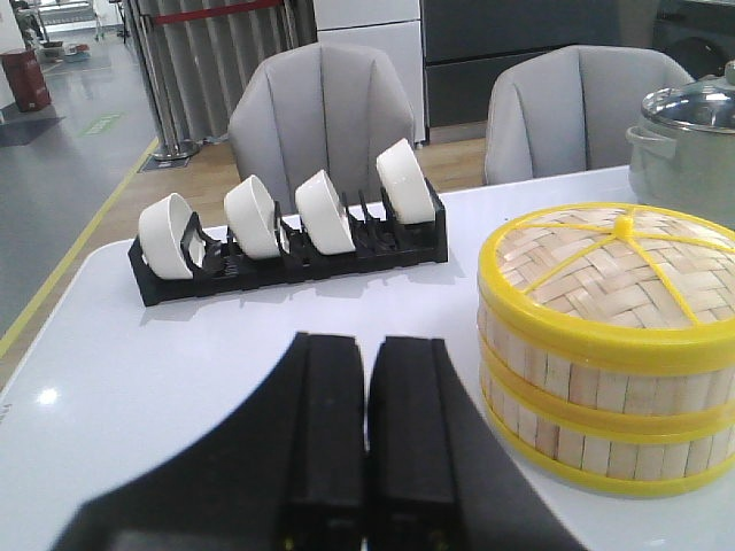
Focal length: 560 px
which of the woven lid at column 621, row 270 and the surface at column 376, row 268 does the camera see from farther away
surface at column 376, row 268
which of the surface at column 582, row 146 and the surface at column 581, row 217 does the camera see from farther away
surface at column 582, row 146
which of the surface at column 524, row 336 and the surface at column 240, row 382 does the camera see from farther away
surface at column 240, row 382
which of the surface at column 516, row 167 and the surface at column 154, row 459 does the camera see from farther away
surface at column 516, row 167
